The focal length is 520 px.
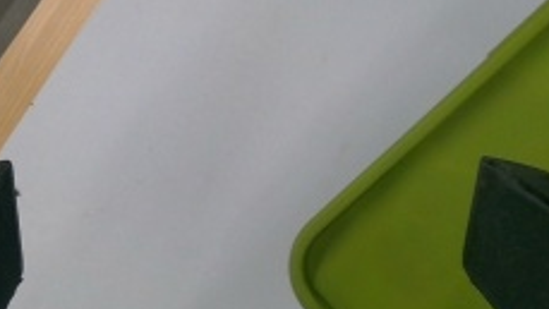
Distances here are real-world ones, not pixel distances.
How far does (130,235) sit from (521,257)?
0.723 feet

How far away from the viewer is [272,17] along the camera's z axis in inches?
12.36

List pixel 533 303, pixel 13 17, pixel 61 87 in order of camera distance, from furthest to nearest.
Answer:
pixel 13 17, pixel 61 87, pixel 533 303

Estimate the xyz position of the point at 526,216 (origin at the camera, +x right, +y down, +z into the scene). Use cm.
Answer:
(3.8, 1.0, 8.7)

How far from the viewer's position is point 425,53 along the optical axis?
0.895 ft

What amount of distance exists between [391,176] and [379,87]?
0.423ft

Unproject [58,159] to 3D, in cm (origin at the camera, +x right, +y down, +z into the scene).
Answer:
(-13.7, 0.3, 31.4)

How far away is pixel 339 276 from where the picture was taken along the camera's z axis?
14.5 cm

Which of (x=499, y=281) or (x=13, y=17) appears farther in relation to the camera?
(x=13, y=17)

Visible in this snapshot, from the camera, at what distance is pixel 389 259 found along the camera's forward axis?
0.484ft

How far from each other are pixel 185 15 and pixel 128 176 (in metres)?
0.117

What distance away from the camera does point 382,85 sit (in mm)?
272

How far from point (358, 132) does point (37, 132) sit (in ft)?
0.689

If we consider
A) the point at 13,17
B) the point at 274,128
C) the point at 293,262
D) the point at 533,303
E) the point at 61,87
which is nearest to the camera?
the point at 533,303

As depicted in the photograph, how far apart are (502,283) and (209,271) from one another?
0.176m

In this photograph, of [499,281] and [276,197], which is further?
[276,197]

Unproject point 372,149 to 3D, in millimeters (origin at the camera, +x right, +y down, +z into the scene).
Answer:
(45, -2, 257)

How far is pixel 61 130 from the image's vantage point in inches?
12.78

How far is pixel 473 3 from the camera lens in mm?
278

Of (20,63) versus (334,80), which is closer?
(334,80)

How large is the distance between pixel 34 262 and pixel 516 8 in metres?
0.286

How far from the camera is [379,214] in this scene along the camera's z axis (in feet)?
0.488

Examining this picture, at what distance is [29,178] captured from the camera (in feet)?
1.029
